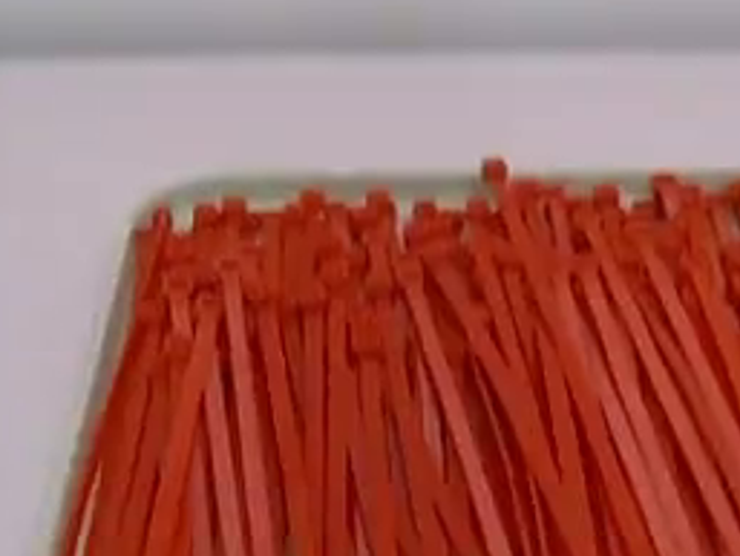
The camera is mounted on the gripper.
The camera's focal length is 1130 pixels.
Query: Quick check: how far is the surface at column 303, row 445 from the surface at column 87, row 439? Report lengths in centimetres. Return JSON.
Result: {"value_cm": 6.5}
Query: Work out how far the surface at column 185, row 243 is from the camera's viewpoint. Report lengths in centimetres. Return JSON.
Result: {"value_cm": 40.0}
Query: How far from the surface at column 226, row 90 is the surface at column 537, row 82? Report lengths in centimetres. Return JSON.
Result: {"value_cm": 14.4}
